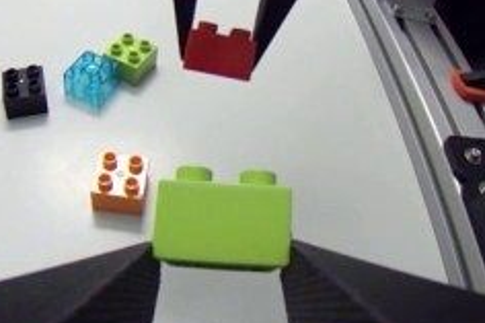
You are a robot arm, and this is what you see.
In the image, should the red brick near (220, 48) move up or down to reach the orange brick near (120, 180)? down
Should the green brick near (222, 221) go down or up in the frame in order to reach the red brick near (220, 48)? up
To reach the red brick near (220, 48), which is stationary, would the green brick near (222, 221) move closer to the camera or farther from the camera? farther
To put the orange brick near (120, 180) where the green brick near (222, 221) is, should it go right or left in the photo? right
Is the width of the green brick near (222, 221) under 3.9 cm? yes
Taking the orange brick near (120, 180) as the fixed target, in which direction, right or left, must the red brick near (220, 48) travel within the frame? left
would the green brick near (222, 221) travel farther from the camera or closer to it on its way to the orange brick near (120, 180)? farther
